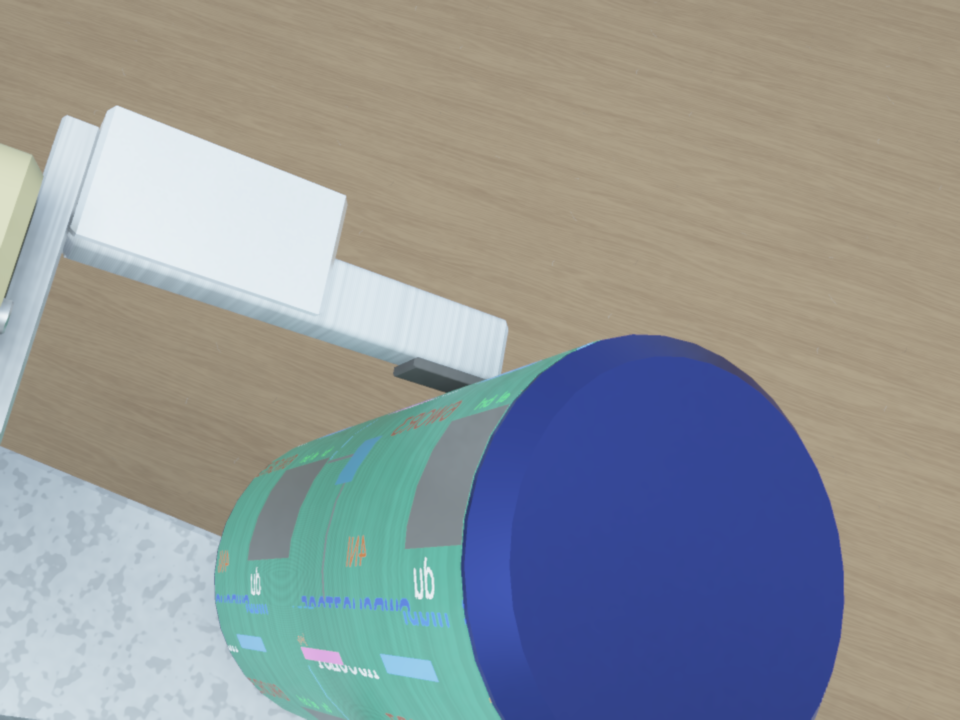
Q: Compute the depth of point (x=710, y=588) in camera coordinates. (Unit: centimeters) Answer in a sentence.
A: It's 13.7cm away.
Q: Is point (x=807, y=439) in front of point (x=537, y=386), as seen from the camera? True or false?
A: false
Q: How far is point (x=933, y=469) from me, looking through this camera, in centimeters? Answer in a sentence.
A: Point (x=933, y=469) sits about 111.8cm away.
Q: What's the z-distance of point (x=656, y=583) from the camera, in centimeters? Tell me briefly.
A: 13.3cm, roughly.
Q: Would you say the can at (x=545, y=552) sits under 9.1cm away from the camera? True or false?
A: false
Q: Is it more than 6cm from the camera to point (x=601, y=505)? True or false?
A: true
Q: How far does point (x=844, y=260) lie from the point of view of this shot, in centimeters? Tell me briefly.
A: 124.1cm from the camera.
